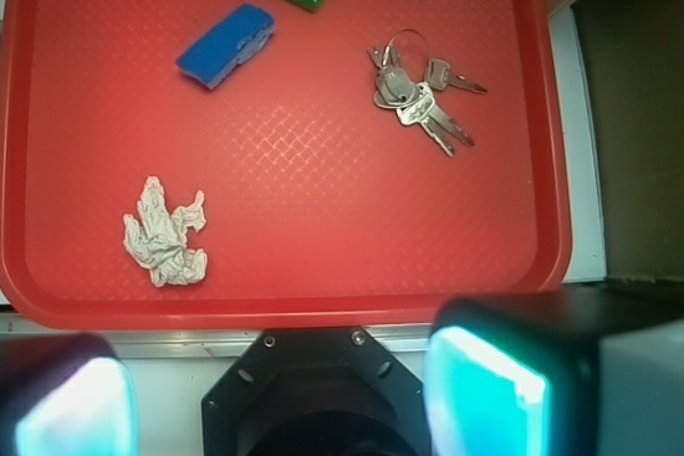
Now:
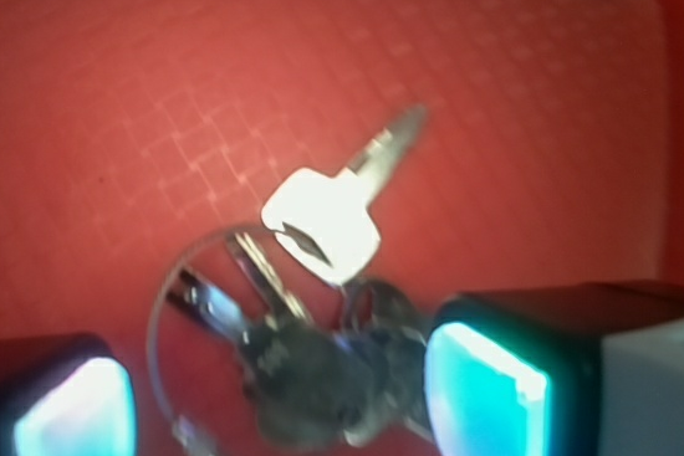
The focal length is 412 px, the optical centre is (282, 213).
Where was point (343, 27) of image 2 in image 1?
[383, 42]
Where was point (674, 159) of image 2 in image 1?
[522, 48]
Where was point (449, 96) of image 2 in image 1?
[424, 54]
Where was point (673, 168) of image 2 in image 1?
[522, 51]
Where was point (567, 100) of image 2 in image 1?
[469, 41]
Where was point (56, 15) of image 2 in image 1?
[293, 65]
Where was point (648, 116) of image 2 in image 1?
[507, 35]
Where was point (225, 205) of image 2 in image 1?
[363, 108]
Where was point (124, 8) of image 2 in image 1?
[313, 57]
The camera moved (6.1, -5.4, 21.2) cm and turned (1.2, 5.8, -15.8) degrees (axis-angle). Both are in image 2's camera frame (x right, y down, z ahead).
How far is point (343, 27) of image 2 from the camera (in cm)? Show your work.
In image 1: (383, 42)
Lens distortion: small
Without the rotation = (383, 42) rotated by (-1.2, -5.8, 15.8) degrees = (379, 83)
Disparity in y = 83 - 27 = 56 px
Pixels from centre = 83 - 213 = -130 px
Depth = (focal length · move down - pixels from centre · move ahead) / disparity = (412 · (-5.4) - (-130) · 21.2) / 56 = (-2224.8 - (-2756)) / 56 = 531.2 / 56 = 9.5 cm
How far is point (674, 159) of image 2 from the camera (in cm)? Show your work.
In image 1: (522, 48)
Lens distortion: too large to triangulate
Estimated depth ≈ 11.4 cm
